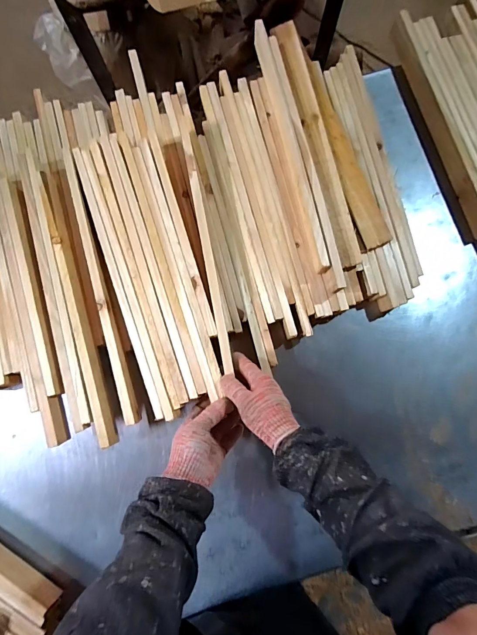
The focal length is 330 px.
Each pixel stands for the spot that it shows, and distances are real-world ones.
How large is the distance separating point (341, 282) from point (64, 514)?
2.104ft

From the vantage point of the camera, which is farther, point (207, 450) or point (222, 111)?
point (222, 111)

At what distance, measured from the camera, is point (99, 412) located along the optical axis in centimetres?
53.7

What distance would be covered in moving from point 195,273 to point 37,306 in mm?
270

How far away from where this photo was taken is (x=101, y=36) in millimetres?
931

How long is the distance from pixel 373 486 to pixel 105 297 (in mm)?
482

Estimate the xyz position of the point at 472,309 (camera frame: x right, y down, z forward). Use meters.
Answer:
(0.462, -0.015, 0.654)

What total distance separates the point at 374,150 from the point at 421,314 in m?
0.33

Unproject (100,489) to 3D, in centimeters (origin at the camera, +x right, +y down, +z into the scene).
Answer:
(-25.2, 31.6, 60.7)

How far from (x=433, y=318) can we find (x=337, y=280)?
24.8cm

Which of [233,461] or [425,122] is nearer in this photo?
[233,461]

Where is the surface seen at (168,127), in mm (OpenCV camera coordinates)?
(-139, -376, 656)

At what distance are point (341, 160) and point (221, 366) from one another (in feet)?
1.47

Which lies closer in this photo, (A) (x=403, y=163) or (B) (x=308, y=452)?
(B) (x=308, y=452)

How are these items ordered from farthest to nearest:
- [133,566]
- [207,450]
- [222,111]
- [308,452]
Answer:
1. [222,111]
2. [207,450]
3. [308,452]
4. [133,566]

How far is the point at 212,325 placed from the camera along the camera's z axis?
0.55 meters

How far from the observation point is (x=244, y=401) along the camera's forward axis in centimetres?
48.5

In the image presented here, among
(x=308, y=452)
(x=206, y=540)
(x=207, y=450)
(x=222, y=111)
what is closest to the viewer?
(x=308, y=452)

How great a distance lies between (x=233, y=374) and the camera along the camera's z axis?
0.54 m

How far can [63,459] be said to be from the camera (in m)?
0.61

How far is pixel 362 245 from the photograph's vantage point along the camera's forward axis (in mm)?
616

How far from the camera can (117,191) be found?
1.927 feet

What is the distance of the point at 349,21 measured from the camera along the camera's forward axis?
1429 mm
